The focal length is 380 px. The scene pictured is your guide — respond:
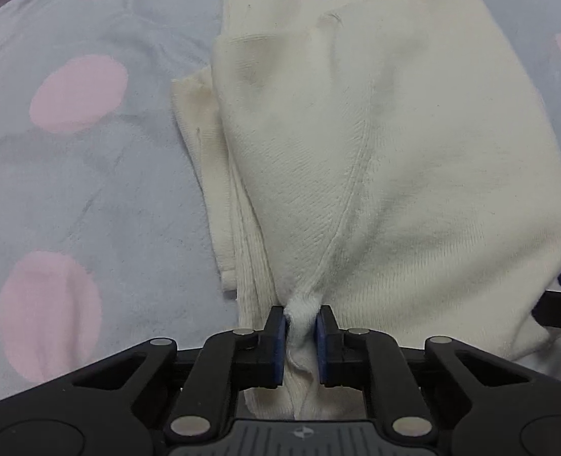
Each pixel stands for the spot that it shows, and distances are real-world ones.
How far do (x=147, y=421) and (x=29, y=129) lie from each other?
0.224m

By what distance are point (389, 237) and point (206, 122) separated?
0.113m

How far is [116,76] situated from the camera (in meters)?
0.226

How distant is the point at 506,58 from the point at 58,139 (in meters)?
0.297

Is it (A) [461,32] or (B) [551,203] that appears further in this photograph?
(A) [461,32]

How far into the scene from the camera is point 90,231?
185 millimetres

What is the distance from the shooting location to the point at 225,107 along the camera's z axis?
0.524 ft

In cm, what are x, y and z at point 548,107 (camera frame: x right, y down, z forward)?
(23.0, -10.4, 25.3)

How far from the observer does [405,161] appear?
160 millimetres

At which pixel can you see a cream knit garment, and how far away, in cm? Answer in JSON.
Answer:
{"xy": [376, 151], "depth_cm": 15.9}

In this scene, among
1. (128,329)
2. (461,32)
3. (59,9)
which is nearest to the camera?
(128,329)

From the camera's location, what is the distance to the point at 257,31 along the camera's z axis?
19.4cm

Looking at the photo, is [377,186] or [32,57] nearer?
[377,186]

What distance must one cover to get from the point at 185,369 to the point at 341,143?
0.110m

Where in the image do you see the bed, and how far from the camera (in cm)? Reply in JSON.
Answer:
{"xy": [5, 175], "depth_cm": 19.4}

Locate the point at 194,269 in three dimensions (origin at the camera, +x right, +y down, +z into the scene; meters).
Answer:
(-0.042, 0.020, 0.181)

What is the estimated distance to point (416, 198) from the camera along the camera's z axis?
6.19 inches

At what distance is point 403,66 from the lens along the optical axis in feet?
0.609

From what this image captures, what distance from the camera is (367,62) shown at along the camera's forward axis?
0.588 ft
